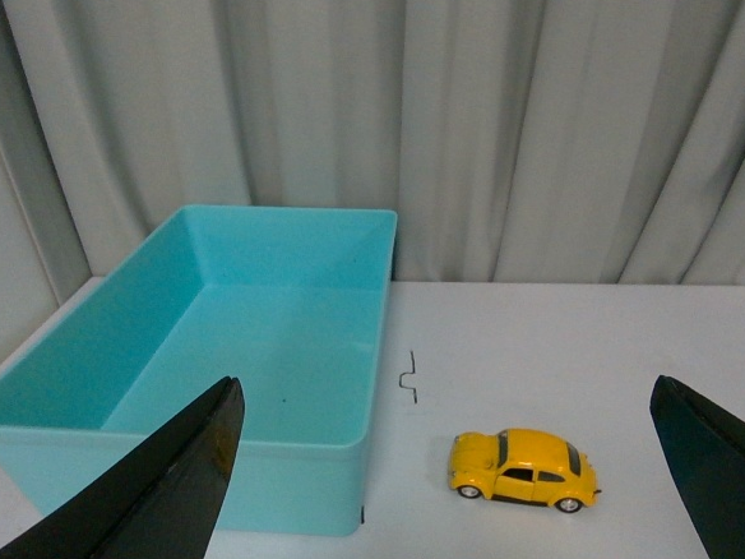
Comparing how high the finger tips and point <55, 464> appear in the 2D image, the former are higher.
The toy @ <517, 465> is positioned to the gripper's right.
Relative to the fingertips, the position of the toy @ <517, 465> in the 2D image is lower.
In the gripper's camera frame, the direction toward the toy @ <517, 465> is down.
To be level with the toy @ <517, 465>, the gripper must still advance 6 in.
